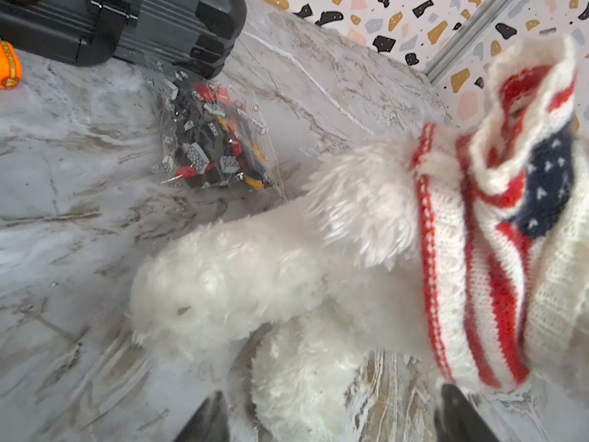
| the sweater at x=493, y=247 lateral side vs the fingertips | right |
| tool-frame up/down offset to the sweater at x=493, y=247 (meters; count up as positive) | +0.015 |
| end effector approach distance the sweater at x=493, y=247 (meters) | 0.045 |
